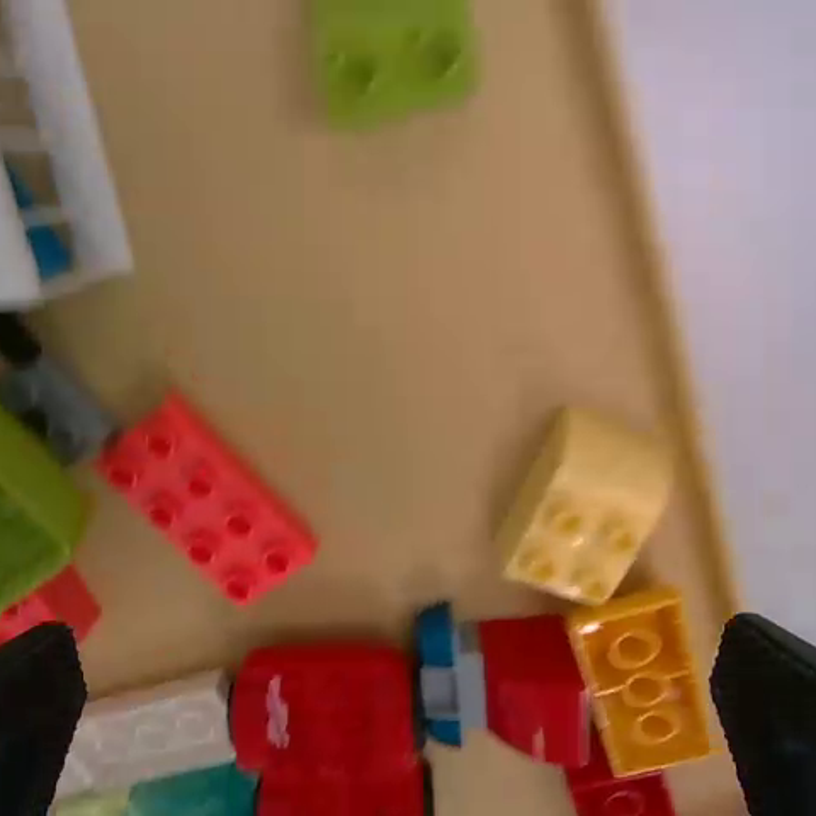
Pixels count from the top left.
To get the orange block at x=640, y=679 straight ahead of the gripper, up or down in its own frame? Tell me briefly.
The gripper should go down.
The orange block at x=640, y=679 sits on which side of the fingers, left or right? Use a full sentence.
Relative to my fingers, the orange block at x=640, y=679 is on my right.
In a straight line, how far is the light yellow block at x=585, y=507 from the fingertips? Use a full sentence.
The separation between the fingertips and the light yellow block at x=585, y=507 measures 0.096 m.
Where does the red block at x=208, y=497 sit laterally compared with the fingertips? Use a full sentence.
To line the gripper up with the red block at x=208, y=497, it needs to move 0.055 m left.
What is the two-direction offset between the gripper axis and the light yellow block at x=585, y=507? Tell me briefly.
Shift 0.050 m right and 0.027 m down.
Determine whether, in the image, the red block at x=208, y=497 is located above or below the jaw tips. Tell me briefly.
In the image, the red block at x=208, y=497 is above the jaw tips.
